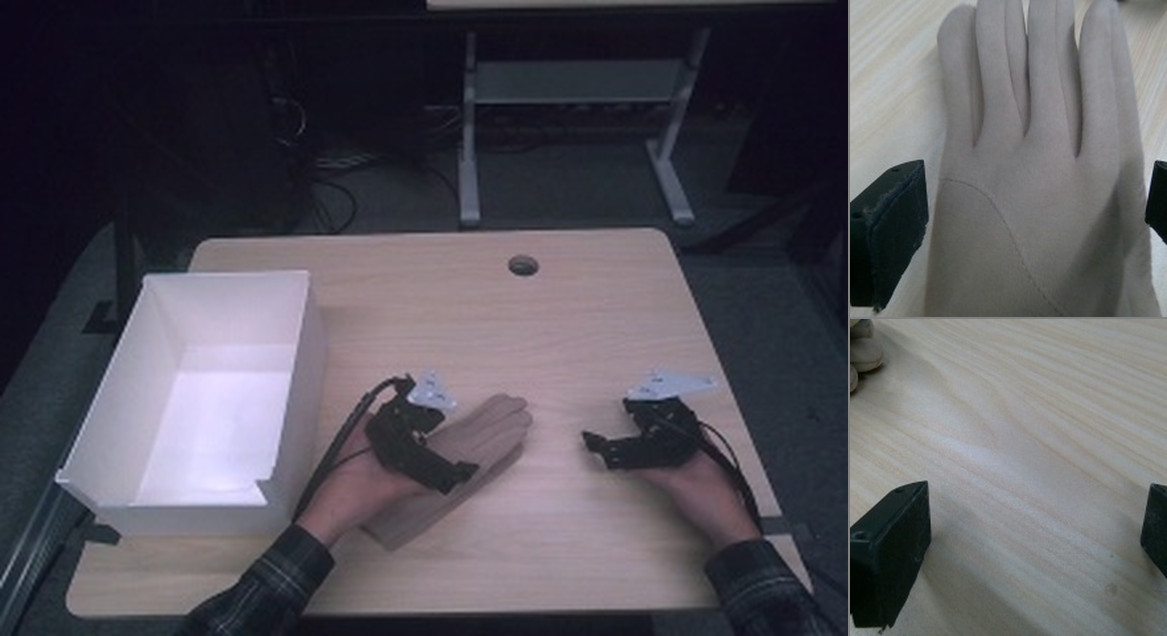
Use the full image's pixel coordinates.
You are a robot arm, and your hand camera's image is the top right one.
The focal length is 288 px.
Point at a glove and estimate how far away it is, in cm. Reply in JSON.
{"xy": [1043, 198], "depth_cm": 10.2}
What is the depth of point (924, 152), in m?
0.145
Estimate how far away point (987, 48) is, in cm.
14.6
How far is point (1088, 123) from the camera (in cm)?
11.9
